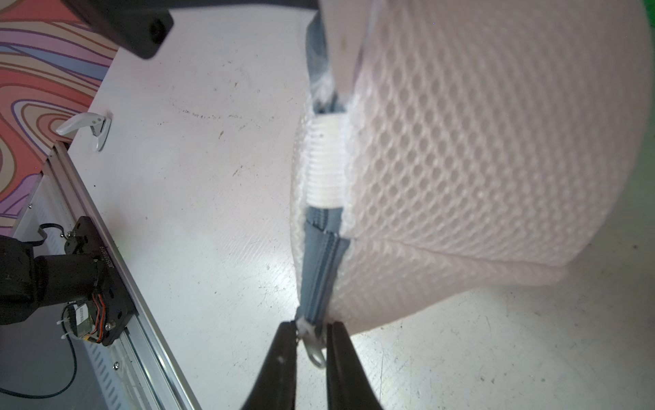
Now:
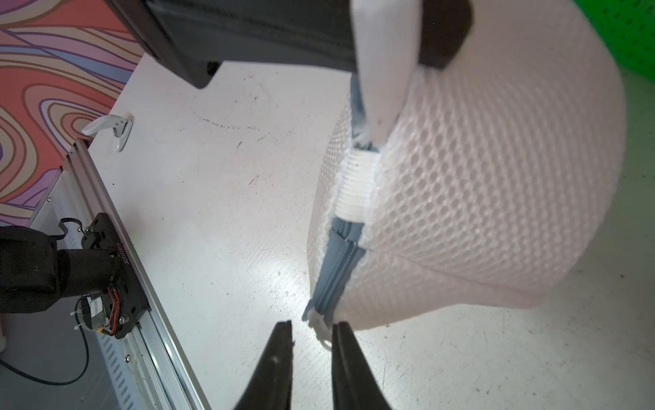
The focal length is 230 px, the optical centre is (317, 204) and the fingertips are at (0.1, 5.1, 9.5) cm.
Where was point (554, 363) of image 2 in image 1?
[563, 346]
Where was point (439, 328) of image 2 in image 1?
[438, 315]
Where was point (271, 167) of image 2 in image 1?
[255, 156]
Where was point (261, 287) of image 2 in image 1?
[249, 283]
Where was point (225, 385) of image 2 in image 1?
[217, 387]
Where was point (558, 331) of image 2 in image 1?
[567, 311]
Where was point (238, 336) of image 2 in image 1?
[229, 335]
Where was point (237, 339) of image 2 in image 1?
[228, 339]
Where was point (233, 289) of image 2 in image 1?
[221, 287]
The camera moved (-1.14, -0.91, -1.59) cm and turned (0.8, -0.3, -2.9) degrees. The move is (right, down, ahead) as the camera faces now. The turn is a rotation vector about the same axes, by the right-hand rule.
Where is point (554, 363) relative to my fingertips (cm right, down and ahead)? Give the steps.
In image 1: (563, 346)
Lens distortion: small
Without the rotation = (563, 346) rotated by (-0.8, 0.3, 2.9) degrees = (560, 364)
Parallax in x = 560 - 554 = 6 px, too small to triangulate
Depth ≈ 16.7 cm
Right of the camera ≈ 17.3 cm
Down from the camera ≈ 10.8 cm
From the fingertips = (right, down, depth) - fingertips = (17.3, 10.8, 16.7) - (0.1, 5.1, 9.5) = (17.2, 5.7, 7.2) cm
Between the fingers? no
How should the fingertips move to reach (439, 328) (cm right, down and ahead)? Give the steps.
In image 1: (438, 315)
Lens distortion: small
Without the rotation = (438, 315) rotated by (-0.8, 0.3, 2.9) degrees = (434, 325)
Parallax in x = 434 - 439 = -5 px, too small to triangulate
Depth ≈ 19.6 cm
Right of the camera ≈ 10.5 cm
Down from the camera ≈ 9.9 cm
From the fingertips = (right, down, depth) - fingertips = (10.5, 9.9, 19.6) - (0.1, 5.1, 9.5) = (10.4, 4.8, 10.1) cm
Between the fingers? no
